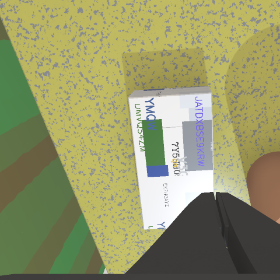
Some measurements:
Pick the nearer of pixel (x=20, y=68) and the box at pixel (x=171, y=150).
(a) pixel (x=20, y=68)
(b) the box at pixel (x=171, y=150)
(b) the box at pixel (x=171, y=150)
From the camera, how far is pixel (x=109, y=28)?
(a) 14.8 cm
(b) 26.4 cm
(b) 26.4 cm
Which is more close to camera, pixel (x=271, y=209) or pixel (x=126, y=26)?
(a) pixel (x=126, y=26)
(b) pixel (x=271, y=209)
(b) pixel (x=271, y=209)
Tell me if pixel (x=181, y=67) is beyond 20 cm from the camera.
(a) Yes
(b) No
(a) Yes
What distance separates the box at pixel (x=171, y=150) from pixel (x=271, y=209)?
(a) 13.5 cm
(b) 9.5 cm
(b) 9.5 cm
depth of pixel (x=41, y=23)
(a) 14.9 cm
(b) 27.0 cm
(b) 27.0 cm
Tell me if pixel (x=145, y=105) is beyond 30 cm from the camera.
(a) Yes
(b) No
(b) No
